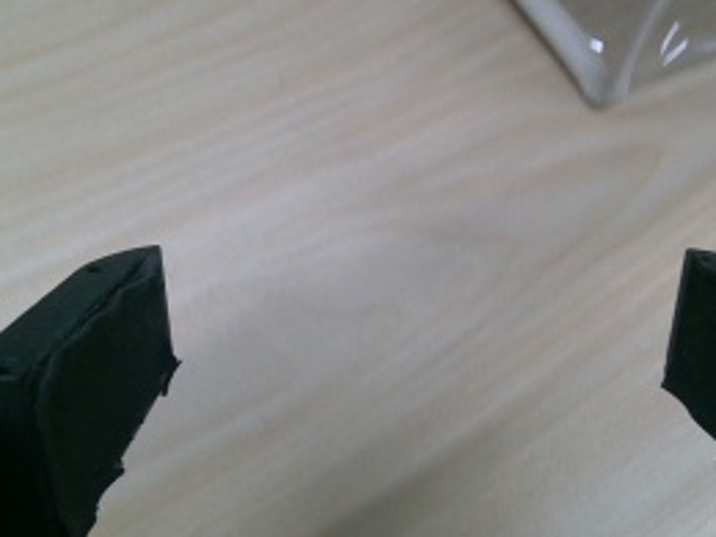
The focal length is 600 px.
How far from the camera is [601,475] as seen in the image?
136mm

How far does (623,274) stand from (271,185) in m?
0.10

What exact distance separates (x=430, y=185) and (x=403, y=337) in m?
0.04

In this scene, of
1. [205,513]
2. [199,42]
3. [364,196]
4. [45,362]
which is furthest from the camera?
[199,42]

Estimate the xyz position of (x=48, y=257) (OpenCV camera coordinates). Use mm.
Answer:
(-82, -3, 159)

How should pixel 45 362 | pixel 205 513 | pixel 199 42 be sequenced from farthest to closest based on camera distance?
1. pixel 199 42
2. pixel 205 513
3. pixel 45 362

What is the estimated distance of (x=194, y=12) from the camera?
195 millimetres

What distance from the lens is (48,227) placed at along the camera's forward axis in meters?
0.16

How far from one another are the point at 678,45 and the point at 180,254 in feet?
0.56

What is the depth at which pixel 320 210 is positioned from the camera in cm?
16.5

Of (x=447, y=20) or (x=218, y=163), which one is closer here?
(x=218, y=163)

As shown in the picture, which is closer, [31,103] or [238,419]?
[238,419]

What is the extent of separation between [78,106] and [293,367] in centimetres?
10.6

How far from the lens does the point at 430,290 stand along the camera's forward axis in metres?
0.15

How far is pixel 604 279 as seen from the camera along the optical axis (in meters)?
0.16

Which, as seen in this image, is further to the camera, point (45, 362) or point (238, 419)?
point (238, 419)

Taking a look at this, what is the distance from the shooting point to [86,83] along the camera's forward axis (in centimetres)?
18.3

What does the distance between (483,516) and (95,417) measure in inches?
3.65

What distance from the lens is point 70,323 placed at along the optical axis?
69 mm

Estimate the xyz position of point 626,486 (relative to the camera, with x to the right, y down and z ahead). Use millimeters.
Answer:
(61, 49, 135)

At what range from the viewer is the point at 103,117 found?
0.18 m

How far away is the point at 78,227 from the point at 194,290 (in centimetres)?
3.9

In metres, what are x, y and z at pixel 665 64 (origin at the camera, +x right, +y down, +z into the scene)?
(0.098, -0.065, 0.186)
